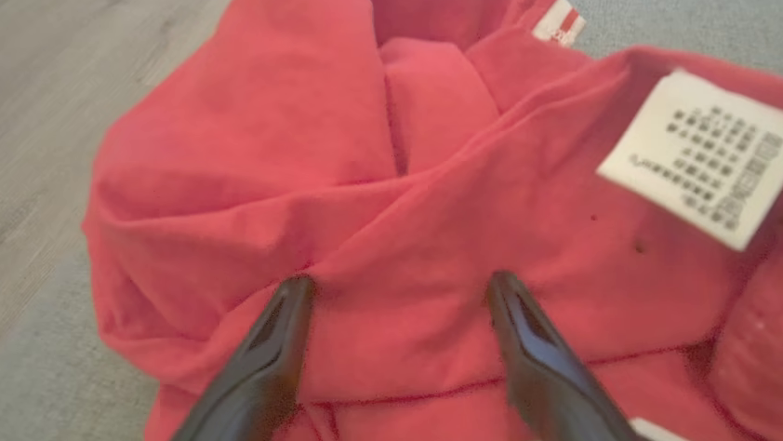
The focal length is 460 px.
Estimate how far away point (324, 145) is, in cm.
10.2
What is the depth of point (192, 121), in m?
0.11
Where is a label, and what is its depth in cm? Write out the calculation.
Position in the image: (705, 156)
Edges: (640, 111), (781, 190)
Apparent size = sqrt((781 - 640)^2 + (190 - 111)^2) = 162 px
Actual size ≈ 2.5 cm
Distance from the camera = focal length * actual size / apparent size = 460 * 2.5 / 162 = 7.1 cm
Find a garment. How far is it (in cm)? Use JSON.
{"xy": [407, 200], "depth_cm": 9.1}
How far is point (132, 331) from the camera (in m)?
0.10
